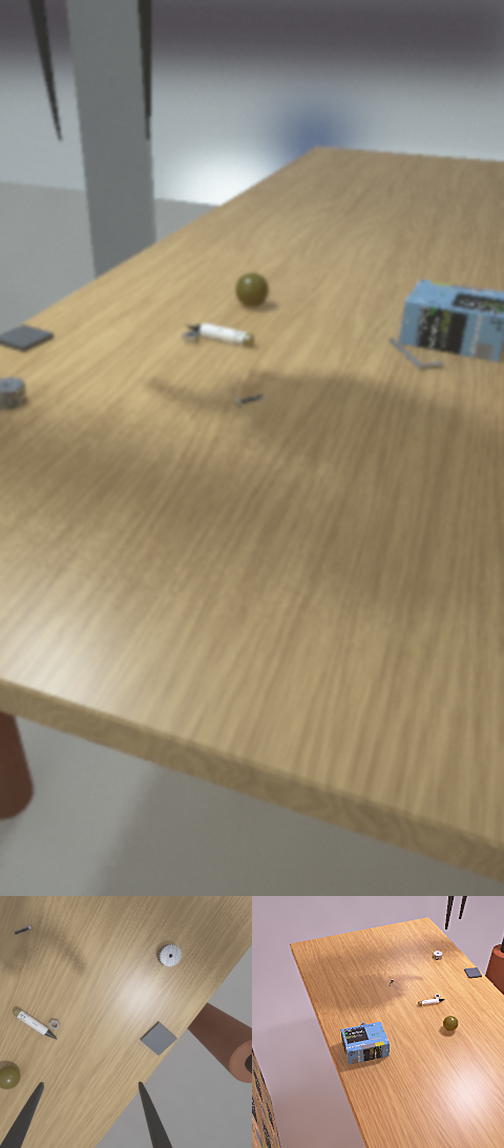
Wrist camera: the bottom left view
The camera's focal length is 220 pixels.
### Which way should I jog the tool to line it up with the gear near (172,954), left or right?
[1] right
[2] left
[1] right

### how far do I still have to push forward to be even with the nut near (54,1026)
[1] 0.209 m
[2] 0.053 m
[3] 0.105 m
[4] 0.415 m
[1] 0.209 m

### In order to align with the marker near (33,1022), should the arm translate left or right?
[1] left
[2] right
[1] left

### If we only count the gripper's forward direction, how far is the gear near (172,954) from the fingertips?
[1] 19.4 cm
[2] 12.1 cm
[1] 19.4 cm

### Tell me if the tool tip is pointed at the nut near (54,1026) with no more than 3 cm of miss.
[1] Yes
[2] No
[2] No

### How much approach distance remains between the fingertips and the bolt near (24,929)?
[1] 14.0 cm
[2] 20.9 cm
[2] 20.9 cm

